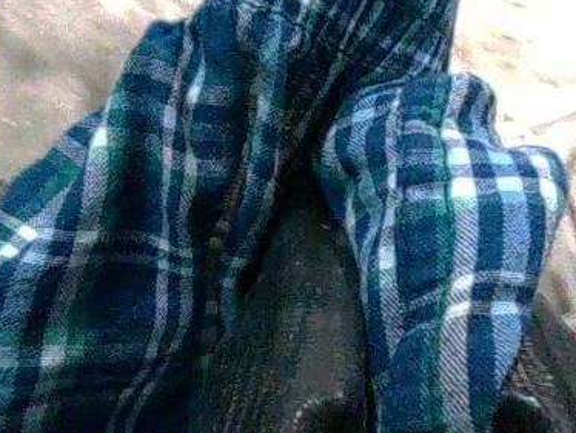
How far is the spot at (351, 99) from the spot at (99, 173)? (in cm) Number only.
=> 3.4
Please estimate how far the spot at (208, 322) lies from the spot at (304, 131). (in cm) Number only.
=> 2.9
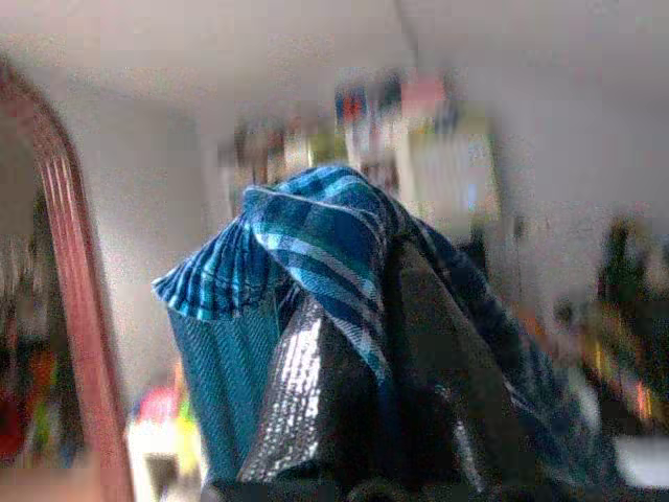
How far is the spot at (351, 268) from the spot at (318, 205)? (in cm) Number only.
=> 1.4
Please estimate how far the spot at (429, 277) lies from the spot at (366, 294). (in cm) Number only.
=> 1.1
